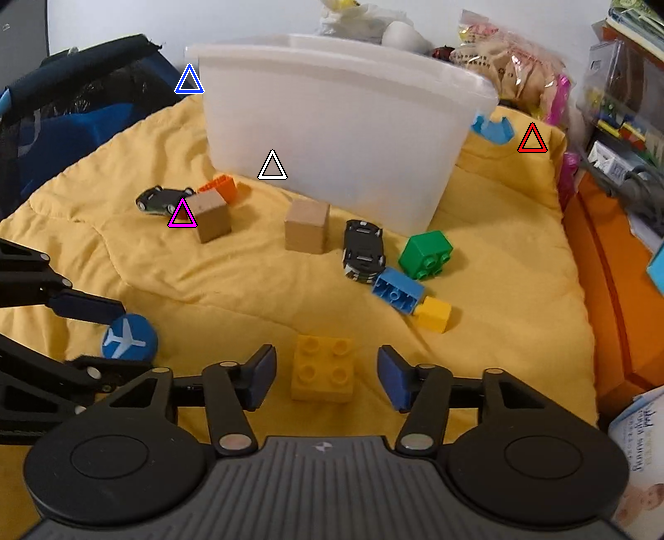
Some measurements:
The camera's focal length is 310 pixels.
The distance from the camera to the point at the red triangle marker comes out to 11 inches.
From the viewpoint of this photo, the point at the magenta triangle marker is 10 inches away.
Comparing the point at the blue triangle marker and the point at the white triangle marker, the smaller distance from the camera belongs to the point at the white triangle marker.
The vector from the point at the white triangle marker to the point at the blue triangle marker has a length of 38 inches.
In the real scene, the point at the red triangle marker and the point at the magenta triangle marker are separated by 15 inches, point to point.
